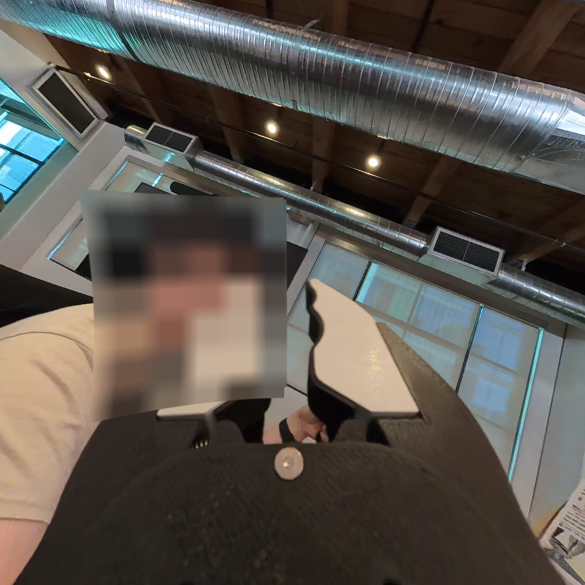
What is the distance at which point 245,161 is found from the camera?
3.532 m

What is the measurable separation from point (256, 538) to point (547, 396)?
4.224m

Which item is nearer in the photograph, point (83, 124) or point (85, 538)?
point (85, 538)

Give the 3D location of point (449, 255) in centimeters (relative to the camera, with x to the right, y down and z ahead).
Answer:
(159.3, -37.9, 248.9)

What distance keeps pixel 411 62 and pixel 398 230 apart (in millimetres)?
1543

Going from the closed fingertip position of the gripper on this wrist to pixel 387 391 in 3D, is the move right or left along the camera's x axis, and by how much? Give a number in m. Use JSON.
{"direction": "right", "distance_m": 0.028}

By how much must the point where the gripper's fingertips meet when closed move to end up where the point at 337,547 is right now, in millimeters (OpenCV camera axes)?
(9, 48, -106)

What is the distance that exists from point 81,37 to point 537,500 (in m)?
6.227

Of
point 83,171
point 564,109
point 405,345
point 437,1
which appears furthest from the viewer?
point 83,171

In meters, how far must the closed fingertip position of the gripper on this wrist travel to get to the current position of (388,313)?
3.421

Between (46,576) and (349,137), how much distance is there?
10.658 ft

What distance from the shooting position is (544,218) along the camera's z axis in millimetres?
2513

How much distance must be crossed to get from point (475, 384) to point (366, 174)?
2.785 metres

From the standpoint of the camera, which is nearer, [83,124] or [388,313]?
[388,313]

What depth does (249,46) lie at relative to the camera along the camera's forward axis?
5.386ft

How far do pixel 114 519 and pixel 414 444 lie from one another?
0.061 metres

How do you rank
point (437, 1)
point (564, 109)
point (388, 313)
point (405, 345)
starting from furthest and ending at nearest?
point (388, 313)
point (437, 1)
point (564, 109)
point (405, 345)

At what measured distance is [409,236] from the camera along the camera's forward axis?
2.698 meters

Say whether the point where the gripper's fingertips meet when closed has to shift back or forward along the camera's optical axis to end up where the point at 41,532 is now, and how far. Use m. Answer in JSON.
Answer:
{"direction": "forward", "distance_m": 0.067}

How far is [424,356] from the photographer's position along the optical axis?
10.218 feet

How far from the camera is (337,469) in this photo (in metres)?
0.049

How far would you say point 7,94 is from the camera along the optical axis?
321.4 cm

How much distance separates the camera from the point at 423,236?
2688mm

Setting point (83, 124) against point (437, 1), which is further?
point (83, 124)

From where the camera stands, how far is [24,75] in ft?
9.711

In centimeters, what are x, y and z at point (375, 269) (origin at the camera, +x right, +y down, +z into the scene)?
(117.3, -33.0, 347.9)

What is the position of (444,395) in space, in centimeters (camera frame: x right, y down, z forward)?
(4.2, 2.9, 6.8)
